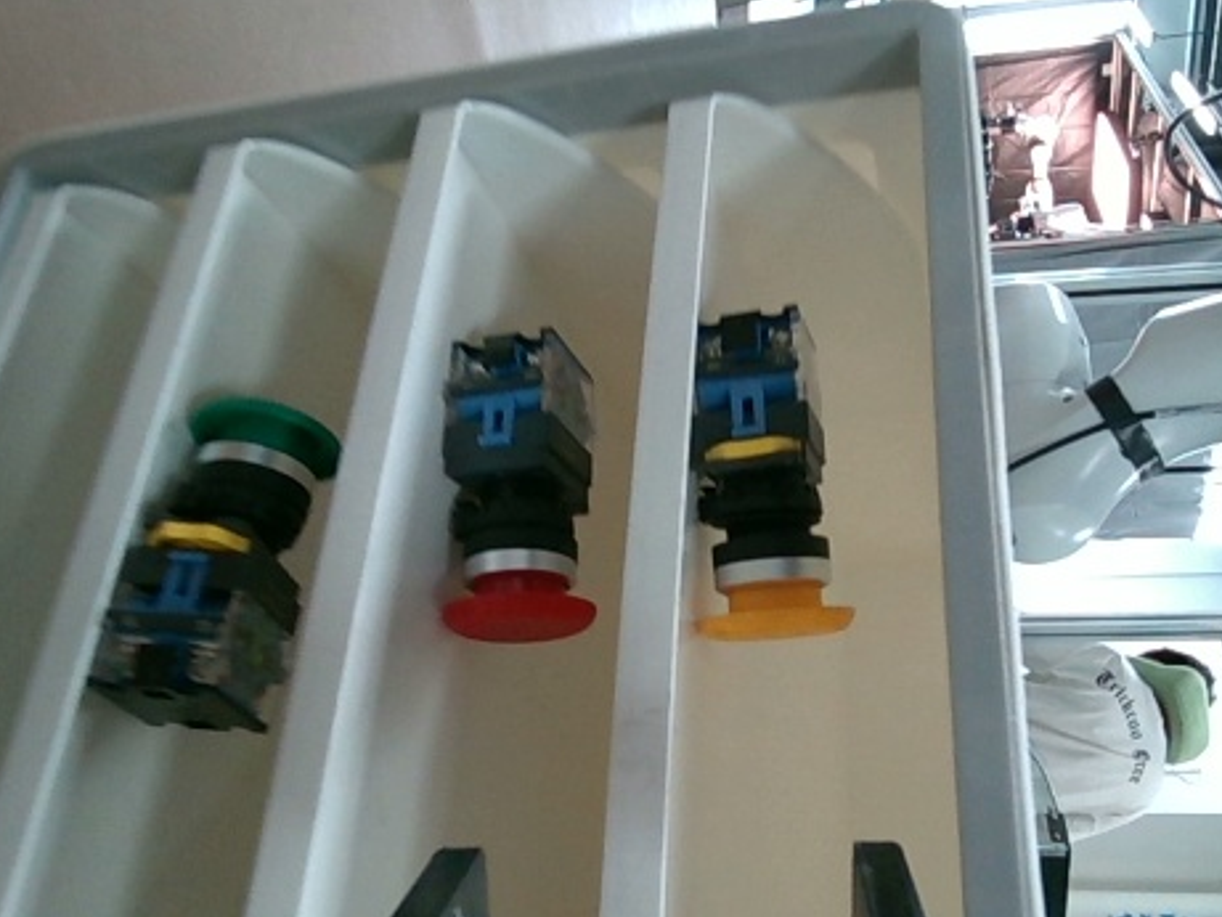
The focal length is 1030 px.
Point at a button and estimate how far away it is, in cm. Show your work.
Pixel: (764, 496)
Edge pixels: (731, 313), (777, 636)
Span in pixels = sqrt((777 - 731)^2 + (636 - 313)^2) = 326 px
Actual span ≈ 7.7 cm
Depth = focal length * actual span / span in pixels = 1030 * 7.7 / 326 = 24.3 cm
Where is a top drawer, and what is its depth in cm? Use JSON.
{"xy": [942, 523], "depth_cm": 19.3}
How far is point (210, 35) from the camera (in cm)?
39.7
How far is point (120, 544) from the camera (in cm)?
23.4
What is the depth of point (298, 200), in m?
0.293
